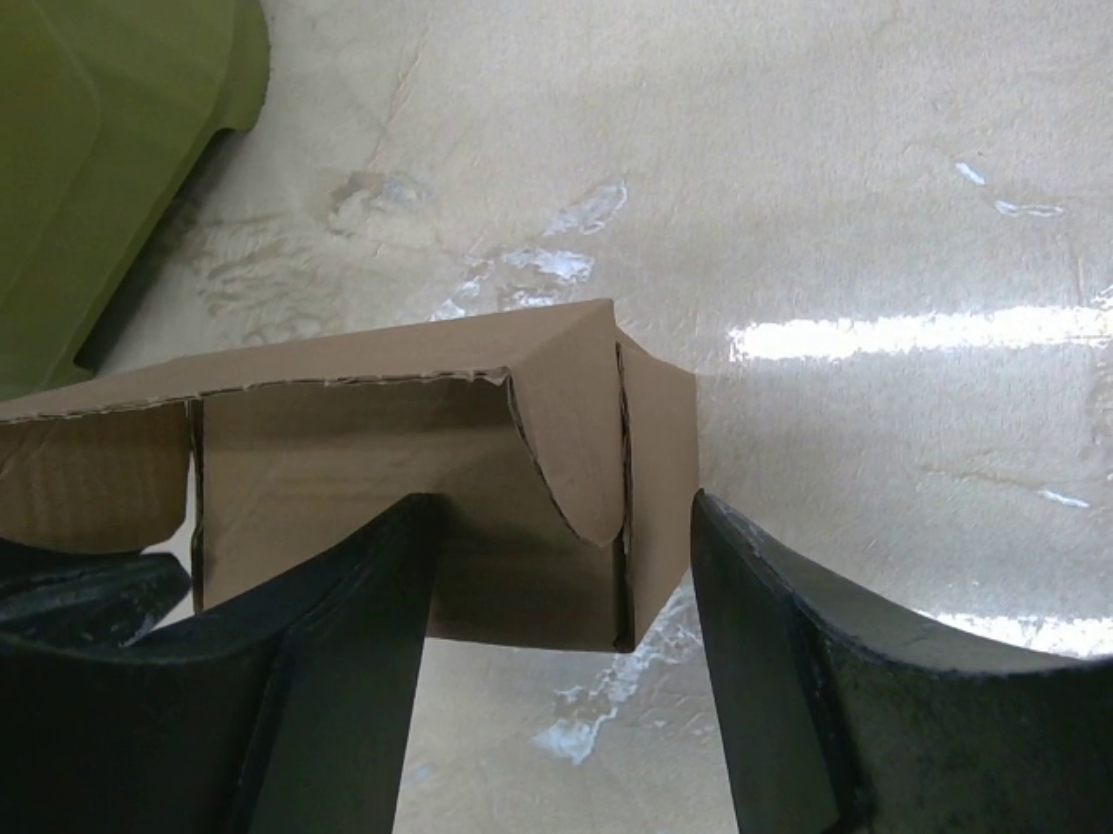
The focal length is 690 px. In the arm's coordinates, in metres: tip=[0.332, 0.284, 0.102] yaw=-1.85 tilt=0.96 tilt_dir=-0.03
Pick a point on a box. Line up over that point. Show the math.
Box: at (553, 433)
Where the gripper would land: (563, 509)
Gap right in the image ≈ 0.014 m
Gap up in the image ≈ 0.014 m
Image right, in the arm's axes = (cos(yaw), sin(yaw)) = (cos(-1.85), sin(-1.85)) = (-0.276, -0.961)
Image up, in the arm's axes = (-sin(yaw), cos(yaw)) = (0.961, -0.276)
Move = gap right × image right + gap up × image up = 0.014 × (-0.276, -0.961) + 0.014 × (0.961, -0.276) = (0.010, -0.017) m
Goal = tip + move = (0.332, 0.284) + (0.010, -0.017) = (0.342, 0.267) m
Distance to move = √(0.010² + (-0.017)²) = 0.01972 m
Lined up already (within 0.02 m)? 0.01972 < 0.02, so yes
